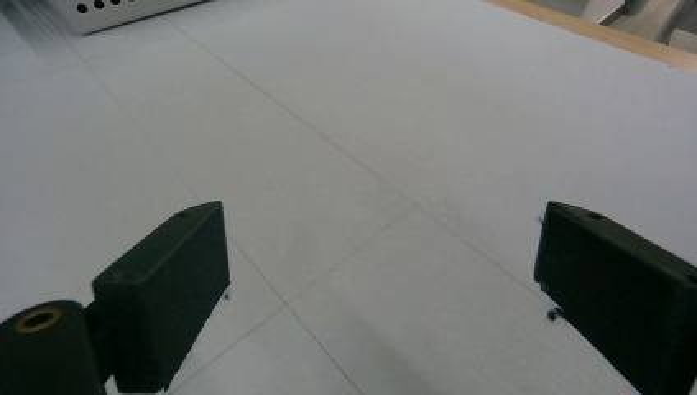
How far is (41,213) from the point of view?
20.4 centimetres

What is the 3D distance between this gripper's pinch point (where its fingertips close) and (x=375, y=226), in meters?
0.090

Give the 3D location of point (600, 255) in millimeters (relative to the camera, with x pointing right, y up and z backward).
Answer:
(54, -13, -76)

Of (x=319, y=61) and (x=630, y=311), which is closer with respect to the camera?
(x=630, y=311)

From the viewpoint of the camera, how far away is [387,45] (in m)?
0.342

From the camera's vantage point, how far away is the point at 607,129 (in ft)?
0.856

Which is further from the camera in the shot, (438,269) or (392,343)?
(438,269)

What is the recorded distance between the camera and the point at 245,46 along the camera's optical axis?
335 mm

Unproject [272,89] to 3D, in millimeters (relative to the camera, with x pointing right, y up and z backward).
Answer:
(-61, 86, -288)

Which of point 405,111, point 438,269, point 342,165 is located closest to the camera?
point 438,269

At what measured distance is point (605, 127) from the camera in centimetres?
26.2

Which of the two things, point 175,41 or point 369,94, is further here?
point 175,41

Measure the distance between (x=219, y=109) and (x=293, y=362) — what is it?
19.5 centimetres

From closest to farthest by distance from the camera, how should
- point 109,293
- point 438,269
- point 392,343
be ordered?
point 109,293 < point 392,343 < point 438,269

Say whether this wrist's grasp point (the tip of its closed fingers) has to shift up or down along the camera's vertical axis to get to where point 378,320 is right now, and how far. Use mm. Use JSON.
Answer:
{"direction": "down", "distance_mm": 51}

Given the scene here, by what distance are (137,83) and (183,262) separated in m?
0.279

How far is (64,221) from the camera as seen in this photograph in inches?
7.90

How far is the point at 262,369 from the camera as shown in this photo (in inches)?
5.93

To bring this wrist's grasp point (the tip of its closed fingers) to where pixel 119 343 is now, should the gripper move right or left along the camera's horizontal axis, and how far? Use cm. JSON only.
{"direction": "left", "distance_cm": 5.0}

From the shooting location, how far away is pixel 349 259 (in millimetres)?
187

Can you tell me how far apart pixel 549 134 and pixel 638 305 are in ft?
0.720

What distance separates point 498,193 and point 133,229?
0.699ft

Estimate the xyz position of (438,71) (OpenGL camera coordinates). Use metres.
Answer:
(0.079, 0.109, -0.312)

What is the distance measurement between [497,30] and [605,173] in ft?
0.682

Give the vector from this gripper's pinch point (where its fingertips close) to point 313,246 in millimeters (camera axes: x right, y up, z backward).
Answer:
(-27, -20, -80)

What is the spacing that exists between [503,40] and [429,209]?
241 millimetres

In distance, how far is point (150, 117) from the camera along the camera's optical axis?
0.262 meters
